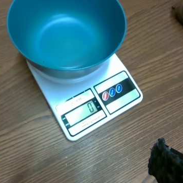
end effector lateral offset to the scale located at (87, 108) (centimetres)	right 2.0
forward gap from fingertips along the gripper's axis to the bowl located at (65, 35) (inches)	9.3
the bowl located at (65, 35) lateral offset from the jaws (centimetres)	left 1.8
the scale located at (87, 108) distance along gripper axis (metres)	0.160
